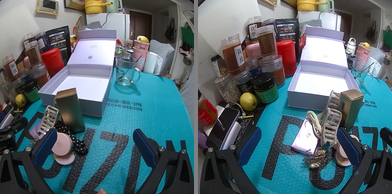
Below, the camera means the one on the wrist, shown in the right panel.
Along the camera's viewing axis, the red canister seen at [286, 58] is 13.1 inches out.
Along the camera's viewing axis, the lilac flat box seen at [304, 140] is 7.1 inches out.
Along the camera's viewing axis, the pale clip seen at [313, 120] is 7.9 inches out.
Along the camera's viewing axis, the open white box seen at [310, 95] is 9.0 inches out.
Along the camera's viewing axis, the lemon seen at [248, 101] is 9.4 inches out.
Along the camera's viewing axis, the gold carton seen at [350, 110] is 6.1 inches out.
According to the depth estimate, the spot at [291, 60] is 13.9 inches from the camera.
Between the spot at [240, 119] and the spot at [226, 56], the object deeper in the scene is the spot at [240, 119].
